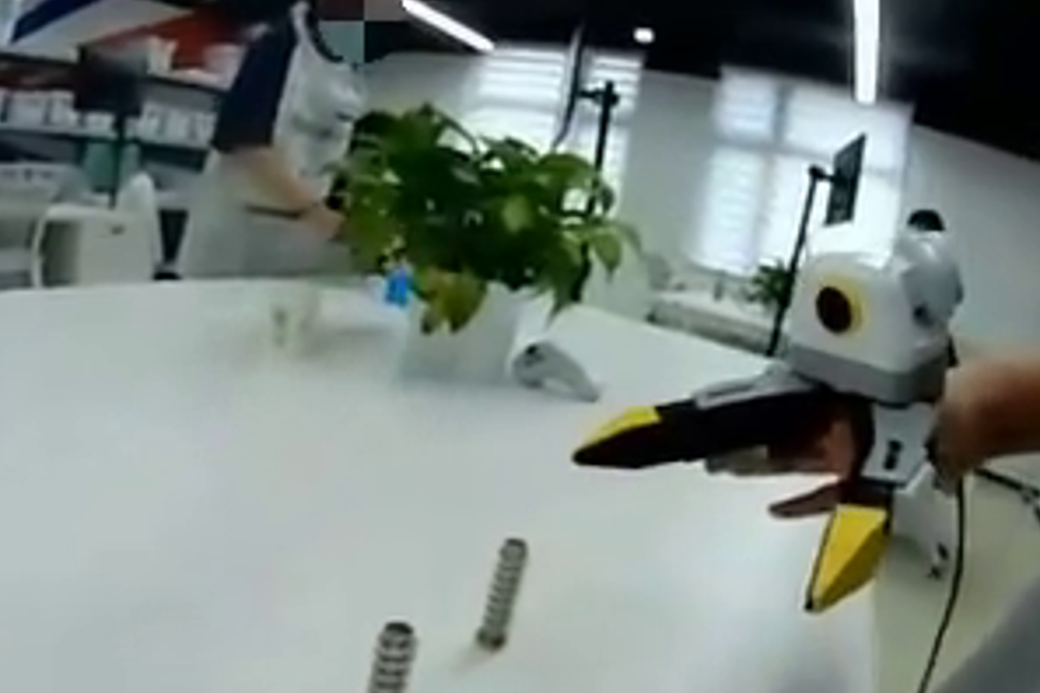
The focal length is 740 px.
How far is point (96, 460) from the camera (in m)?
0.504
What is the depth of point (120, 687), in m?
0.285
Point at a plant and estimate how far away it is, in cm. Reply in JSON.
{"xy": [453, 204], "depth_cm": 83.6}
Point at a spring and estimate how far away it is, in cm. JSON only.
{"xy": [393, 652], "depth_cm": 26.3}
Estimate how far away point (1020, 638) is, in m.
0.258
